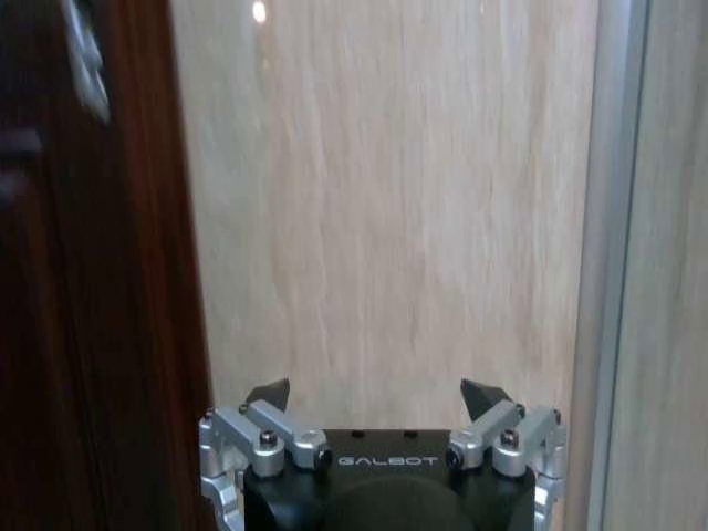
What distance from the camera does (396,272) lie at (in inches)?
16.95

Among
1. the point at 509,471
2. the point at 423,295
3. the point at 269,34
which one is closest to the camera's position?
the point at 509,471

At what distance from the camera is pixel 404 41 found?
1.278 ft

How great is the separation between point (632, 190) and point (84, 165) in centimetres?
60.8

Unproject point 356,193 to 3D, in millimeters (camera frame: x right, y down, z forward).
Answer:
(-1, -67, 414)

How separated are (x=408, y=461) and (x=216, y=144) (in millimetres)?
358

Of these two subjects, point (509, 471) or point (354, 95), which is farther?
point (354, 95)

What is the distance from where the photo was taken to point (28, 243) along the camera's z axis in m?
0.40

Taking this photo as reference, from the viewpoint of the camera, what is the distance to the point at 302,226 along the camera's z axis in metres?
0.42

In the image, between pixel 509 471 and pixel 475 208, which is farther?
pixel 475 208

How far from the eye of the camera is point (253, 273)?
0.42 metres

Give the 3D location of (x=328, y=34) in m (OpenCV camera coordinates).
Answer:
(-0.032, -0.192, 0.387)

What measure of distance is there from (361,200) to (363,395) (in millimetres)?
184

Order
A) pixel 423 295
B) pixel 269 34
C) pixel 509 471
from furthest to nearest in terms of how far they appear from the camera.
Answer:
pixel 423 295, pixel 269 34, pixel 509 471

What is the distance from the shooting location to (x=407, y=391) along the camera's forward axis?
1.495 ft

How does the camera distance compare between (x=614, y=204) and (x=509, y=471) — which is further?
(x=614, y=204)

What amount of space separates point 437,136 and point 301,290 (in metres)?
0.21

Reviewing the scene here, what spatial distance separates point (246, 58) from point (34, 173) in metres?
0.25

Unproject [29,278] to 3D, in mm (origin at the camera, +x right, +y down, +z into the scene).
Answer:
(-375, 6, 407)

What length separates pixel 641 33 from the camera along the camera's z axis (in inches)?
14.66

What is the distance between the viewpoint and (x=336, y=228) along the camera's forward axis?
0.42 m

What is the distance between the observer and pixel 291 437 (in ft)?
0.45

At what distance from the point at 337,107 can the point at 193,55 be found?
16.1 centimetres
